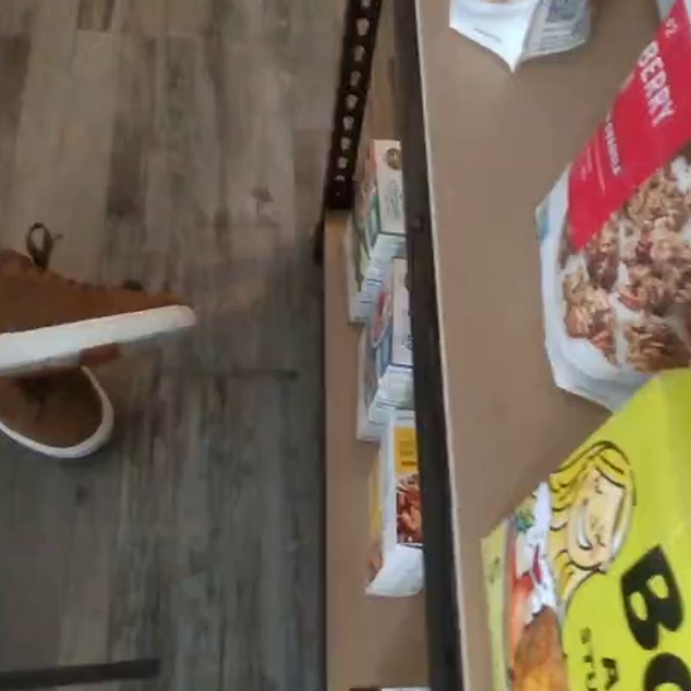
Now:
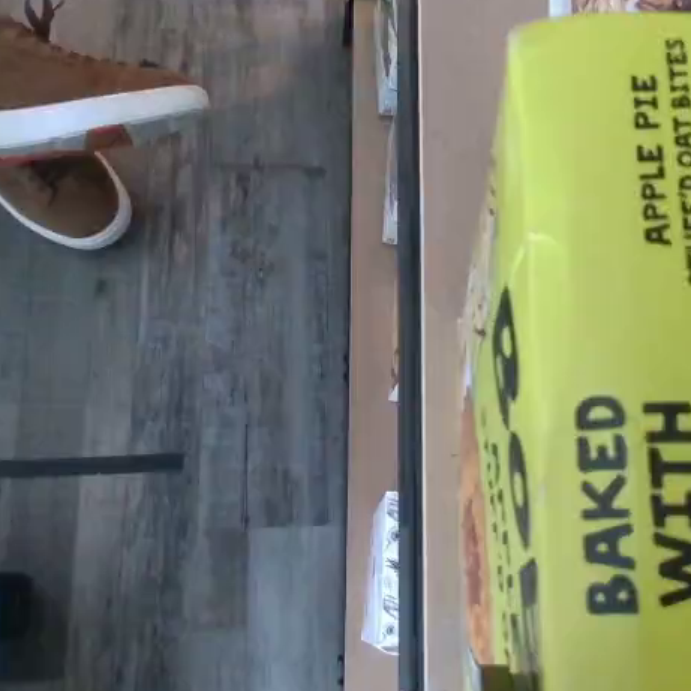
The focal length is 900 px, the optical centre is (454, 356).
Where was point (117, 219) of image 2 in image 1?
[101, 428]
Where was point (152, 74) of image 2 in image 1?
[143, 296]
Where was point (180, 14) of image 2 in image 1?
[163, 238]
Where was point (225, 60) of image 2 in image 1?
[204, 278]
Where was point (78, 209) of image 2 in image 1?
[64, 420]
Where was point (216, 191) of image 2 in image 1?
[195, 397]
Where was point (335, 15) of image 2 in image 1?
[305, 235]
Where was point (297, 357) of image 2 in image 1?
[273, 555]
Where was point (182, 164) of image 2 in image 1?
[163, 373]
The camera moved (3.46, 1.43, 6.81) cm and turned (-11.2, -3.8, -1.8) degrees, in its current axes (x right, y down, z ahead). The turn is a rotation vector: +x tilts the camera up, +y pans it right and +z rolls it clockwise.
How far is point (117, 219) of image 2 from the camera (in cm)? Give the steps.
Match in image 1: (101, 428)
Lens distortion: small
Without the rotation = (101, 428) rotated by (11.2, 3.8, 1.8) degrees = (168, 242)
Disparity in x = 168 - 117 = 51 px
Pixels from centre = 168 - 454 = -286 px
Depth = (focal length * move right - pixels from centre * move ahead) / disparity = (900 * 3.46 - (-286) * 6.81) / 51 = (3114 - (-1947.66)) / 51 = 5061.66 / 51 = 99.2 cm
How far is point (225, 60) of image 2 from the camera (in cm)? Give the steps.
Match in image 1: (204, 278)
Lens distortion: small
Without the rotation = (204, 278) rotated by (11.2, 3.8, 1.8) degrees = (265, 91)
Disparity in x = 265 - 225 = 40 px
Pixels from centre = 265 - 454 = -189 px
Depth = (focal length * move right - pixels from centre * move ahead) / disparity = (900 * 3.46 - (-189) * 6.81) / 40 = (3114 - (-1287.09)) / 40 = 4401.09 / 40 = 110.0 cm
